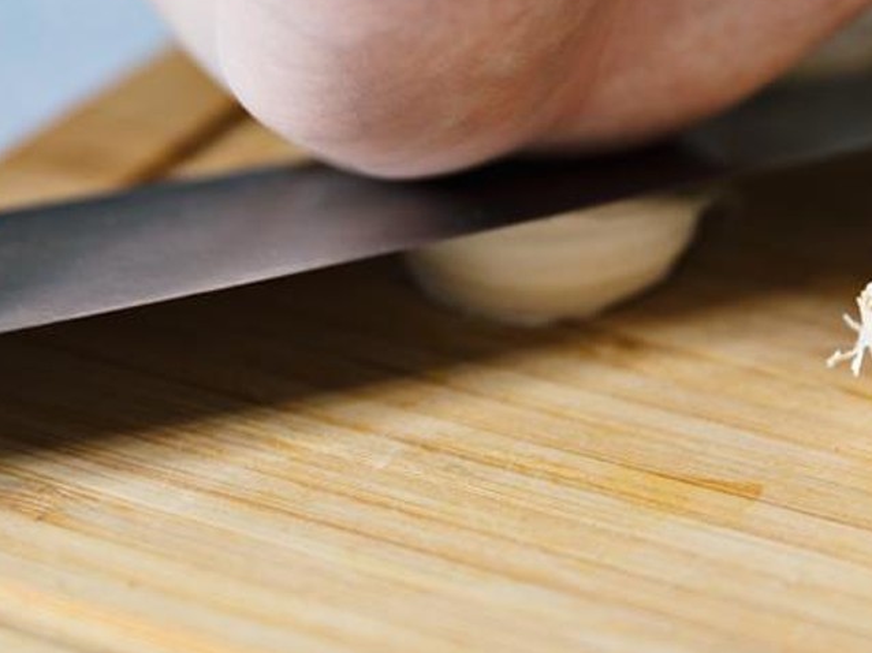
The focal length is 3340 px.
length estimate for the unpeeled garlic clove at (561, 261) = 30 mm.
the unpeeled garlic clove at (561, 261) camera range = 357 mm.
